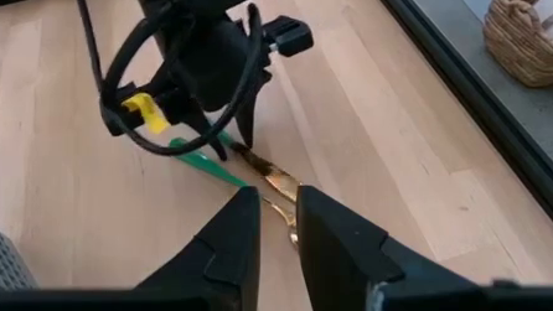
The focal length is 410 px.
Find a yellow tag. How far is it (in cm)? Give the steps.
Position in the image: (139, 103)
Endpoints: (132, 97), (166, 128)
Span in the image = √((166 - 132)² + (128 - 97)²) = 46 px
Actual span ≈ 3.4 cm
Distance from the camera = focal length × actual span / span in the image = 410 × 3.4 / 46 = 30.3 cm
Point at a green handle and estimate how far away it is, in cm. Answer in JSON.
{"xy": [203, 165], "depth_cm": 38.0}
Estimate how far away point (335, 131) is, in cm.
39.0
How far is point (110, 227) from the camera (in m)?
0.355
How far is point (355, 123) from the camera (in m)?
0.393
